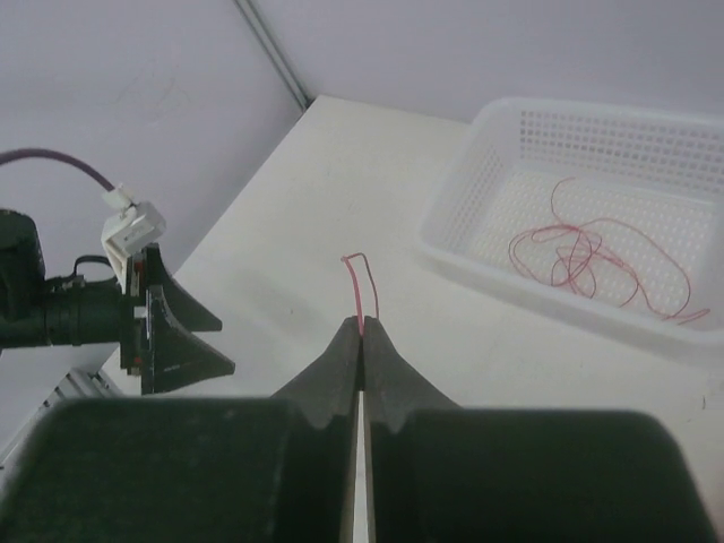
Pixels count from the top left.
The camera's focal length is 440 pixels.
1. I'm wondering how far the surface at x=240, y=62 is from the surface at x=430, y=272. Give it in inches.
Best guess: 23.1 inches.
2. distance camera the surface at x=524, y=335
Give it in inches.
22.1 inches or so.
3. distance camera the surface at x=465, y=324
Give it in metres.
The camera is 0.595 metres from the surface at x=465, y=324.
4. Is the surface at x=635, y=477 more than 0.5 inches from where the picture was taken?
yes
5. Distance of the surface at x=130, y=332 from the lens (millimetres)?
391 millimetres.
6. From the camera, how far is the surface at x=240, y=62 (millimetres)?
Approximately 871 millimetres.
